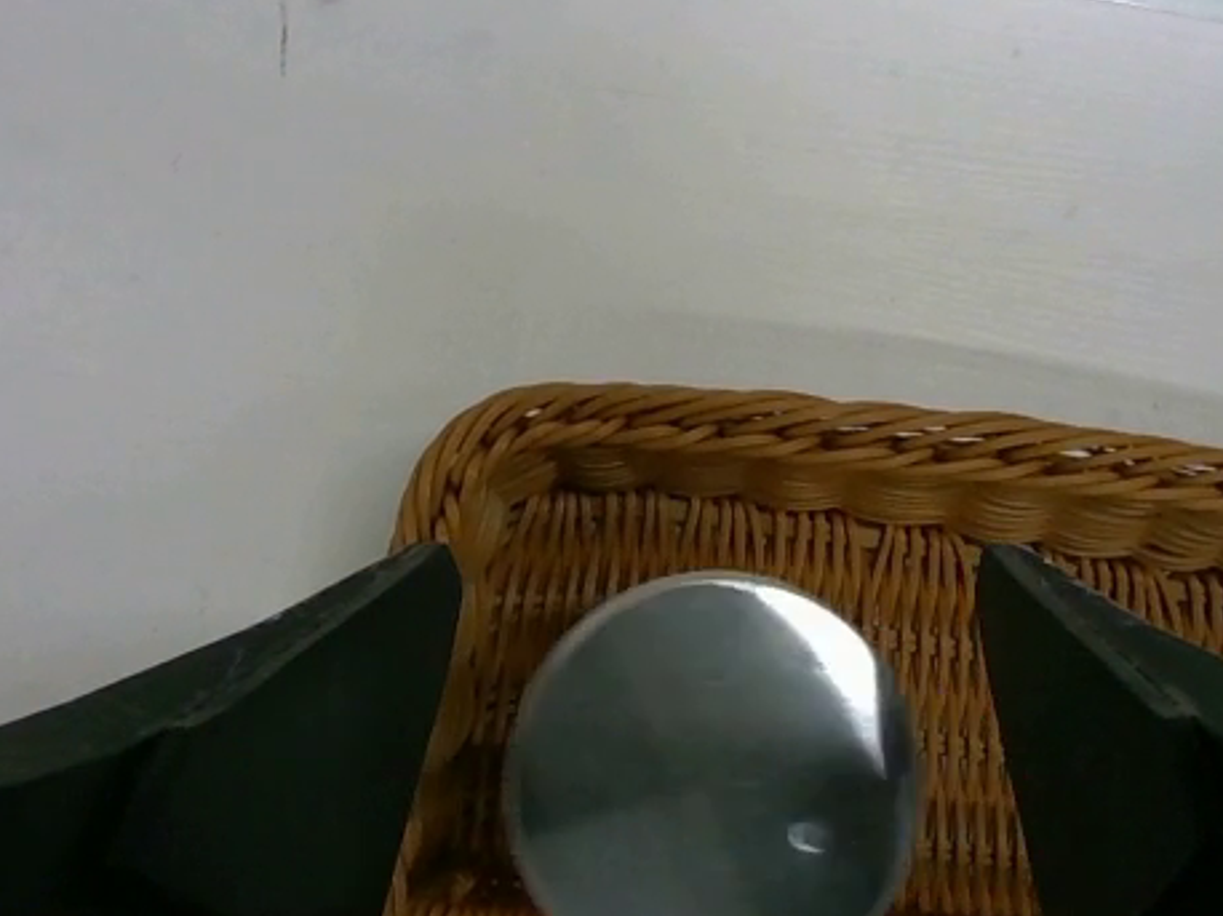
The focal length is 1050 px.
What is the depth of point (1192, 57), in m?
0.36
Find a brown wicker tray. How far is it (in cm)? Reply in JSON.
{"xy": [981, 479], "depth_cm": 26.1}
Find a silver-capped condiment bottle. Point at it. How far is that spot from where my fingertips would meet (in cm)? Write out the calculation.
Where the fingertips would meet: at (713, 569), depth: about 14.9 cm
Silver-capped condiment bottle: at (714, 789), depth: about 14.3 cm
Ahead = object depth - fingertip depth = 14.3 - 14.9 = -0.6 cm
Right of the fingertips: about 0.0 cm
Down from the fingertips: about 3.0 cm
Distance = sqrt(ahead^2 + right^2 + down^2) = sqrt((-0.6)^2 + 0.0^2 + 3.0^2) = 3.1 cm
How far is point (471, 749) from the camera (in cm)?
26.9
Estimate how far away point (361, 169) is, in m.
0.32
